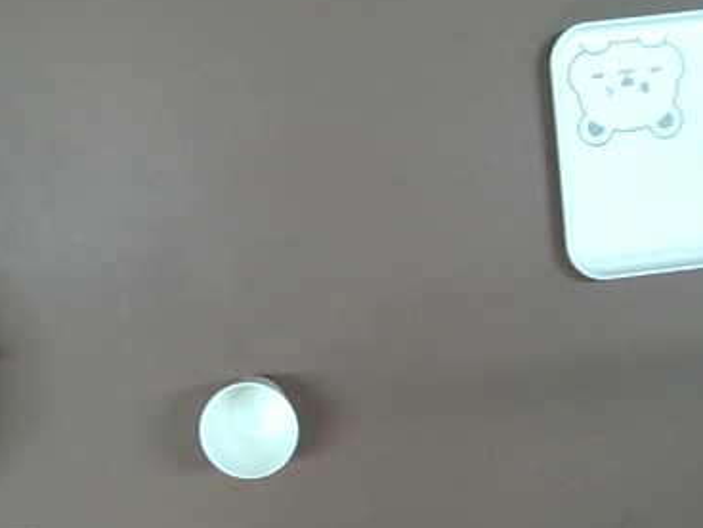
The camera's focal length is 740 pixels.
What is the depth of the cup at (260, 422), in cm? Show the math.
True size ≈ 7.7 cm
Edge pixels: (208, 458), (289, 403)
Size in the image = √((289 - 208)² + (458 - 403)²) = 98 px
Distance = focal length · true size / size in the image = 740 · 7.7 / 98 = 58.1 cm
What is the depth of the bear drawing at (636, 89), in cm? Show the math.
True size ≈ 8.8 cm
Edge pixels: (577, 96), (676, 85)
Size in the image = √((676 - 577)² + (96 - 85)²) = 100 px
Distance = focal length · true size / size in the image = 740 · 8.8 / 100 = 65.1 cm
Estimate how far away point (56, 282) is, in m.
0.652
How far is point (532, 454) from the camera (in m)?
0.671
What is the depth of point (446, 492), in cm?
67.3
